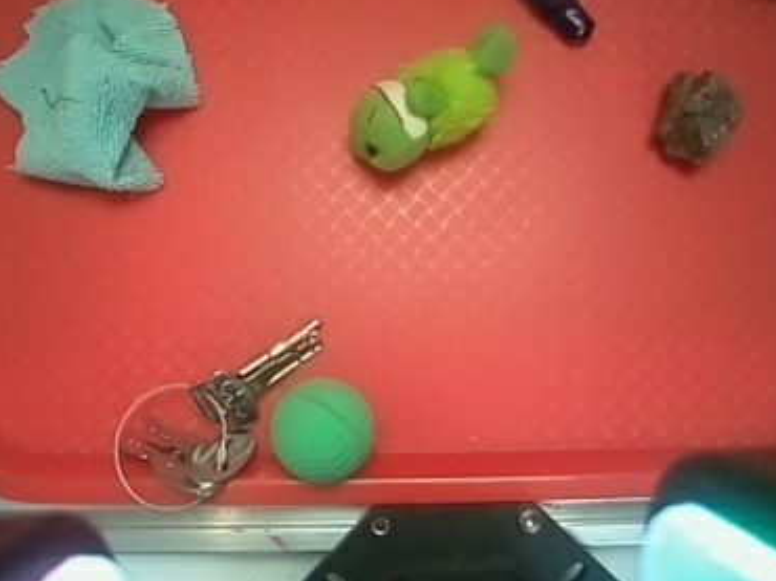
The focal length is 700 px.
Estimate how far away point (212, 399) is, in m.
0.28
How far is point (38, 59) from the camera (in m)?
0.29
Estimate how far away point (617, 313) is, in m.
0.30
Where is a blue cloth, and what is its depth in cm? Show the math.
Location: (84, 80)
Opposite edges: (24, 127), (188, 52)
Size in the image = sqrt((188 - 24)^2 + (127 - 52)^2) = 180 px
Real size: about 7.6 cm
Distance from the camera = focal length * real size / size in the image = 700 * 7.6 / 180 = 29.6 cm
